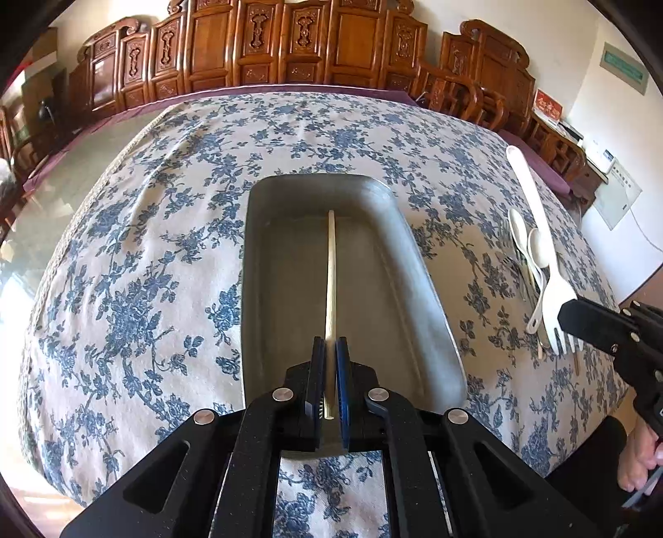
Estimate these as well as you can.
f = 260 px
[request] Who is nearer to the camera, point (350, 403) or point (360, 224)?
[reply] I'd say point (350, 403).
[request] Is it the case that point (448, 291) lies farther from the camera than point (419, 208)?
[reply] Nope
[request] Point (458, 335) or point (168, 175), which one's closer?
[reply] Point (458, 335) sits closer.
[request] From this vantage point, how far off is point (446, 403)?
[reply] It's roughly 5.6 in from the lens.
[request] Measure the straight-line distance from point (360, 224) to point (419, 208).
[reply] About 3.6 in.
